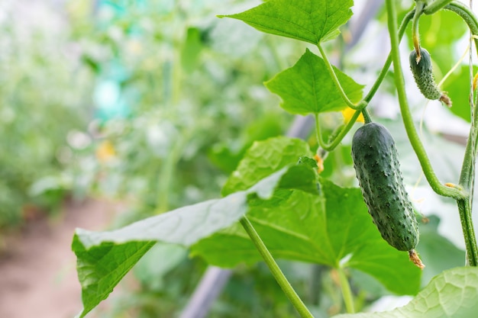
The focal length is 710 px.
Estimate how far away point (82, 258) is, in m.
0.456
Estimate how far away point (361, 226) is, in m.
0.595
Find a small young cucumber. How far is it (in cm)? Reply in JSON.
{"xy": [384, 187], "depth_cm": 43.8}
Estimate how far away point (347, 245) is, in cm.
60.6
